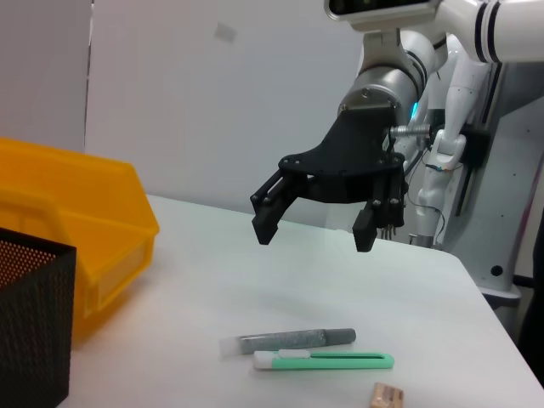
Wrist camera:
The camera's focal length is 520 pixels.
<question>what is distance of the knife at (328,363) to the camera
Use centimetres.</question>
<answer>42.9cm</answer>
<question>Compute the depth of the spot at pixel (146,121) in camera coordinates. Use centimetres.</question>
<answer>79.7cm</answer>
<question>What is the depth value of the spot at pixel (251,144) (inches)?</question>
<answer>31.5in</answer>
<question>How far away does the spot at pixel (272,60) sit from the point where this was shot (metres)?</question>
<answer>0.765m</answer>
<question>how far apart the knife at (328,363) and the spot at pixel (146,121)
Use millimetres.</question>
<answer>507mm</answer>
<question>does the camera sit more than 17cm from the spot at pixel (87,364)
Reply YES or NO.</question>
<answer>YES</answer>
